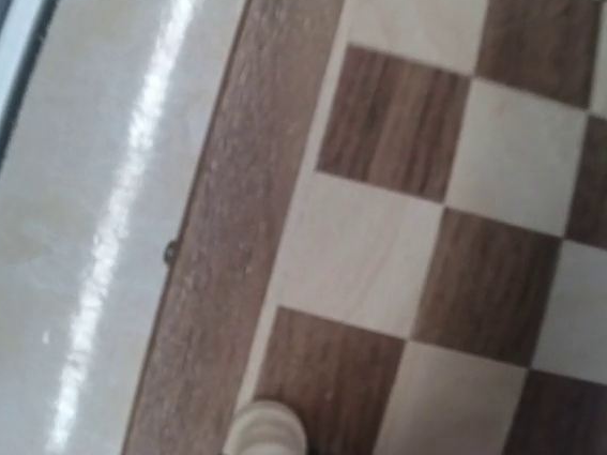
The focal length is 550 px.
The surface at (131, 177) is 0.0 inches above the table.
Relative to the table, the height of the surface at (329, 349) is 1.0 inches.
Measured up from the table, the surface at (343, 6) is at 1.0 inches.
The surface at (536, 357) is 1.0 inches above the table.
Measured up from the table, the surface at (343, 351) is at 1.0 inches.
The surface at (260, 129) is 1.0 inches above the table.
